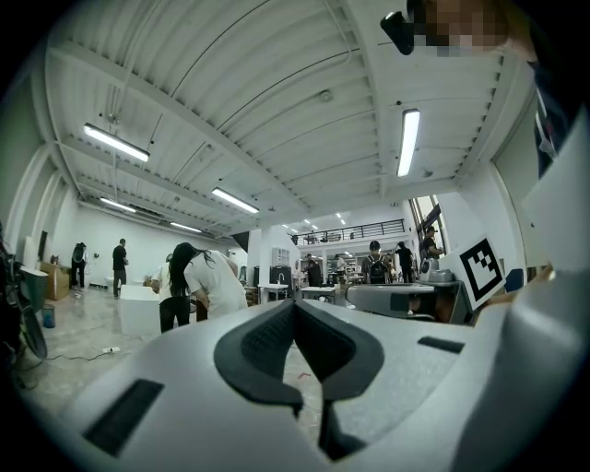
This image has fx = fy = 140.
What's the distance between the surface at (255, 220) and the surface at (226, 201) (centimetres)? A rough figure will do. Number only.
121
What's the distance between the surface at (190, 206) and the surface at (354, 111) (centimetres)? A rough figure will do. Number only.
428
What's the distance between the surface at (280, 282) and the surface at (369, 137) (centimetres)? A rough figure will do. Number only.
377
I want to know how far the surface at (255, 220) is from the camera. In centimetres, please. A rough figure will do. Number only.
436
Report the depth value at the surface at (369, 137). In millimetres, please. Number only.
1600
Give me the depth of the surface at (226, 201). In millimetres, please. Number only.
3367
